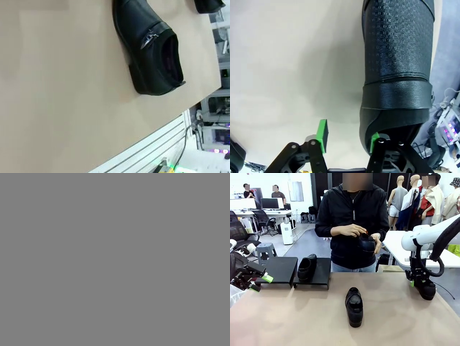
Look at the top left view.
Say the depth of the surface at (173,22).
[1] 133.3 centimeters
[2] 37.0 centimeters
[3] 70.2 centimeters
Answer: 3
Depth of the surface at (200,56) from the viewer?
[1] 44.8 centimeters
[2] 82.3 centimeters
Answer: 2
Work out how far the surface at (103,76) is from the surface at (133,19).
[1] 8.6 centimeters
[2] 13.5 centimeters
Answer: 2
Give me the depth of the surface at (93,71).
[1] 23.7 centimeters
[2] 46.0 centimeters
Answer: 2
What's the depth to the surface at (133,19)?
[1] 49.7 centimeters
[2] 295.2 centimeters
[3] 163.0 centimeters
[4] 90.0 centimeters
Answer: 1
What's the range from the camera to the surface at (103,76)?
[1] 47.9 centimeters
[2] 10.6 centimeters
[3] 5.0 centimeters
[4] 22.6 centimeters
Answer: 1
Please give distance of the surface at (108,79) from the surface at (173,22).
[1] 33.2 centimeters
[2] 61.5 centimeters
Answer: 1
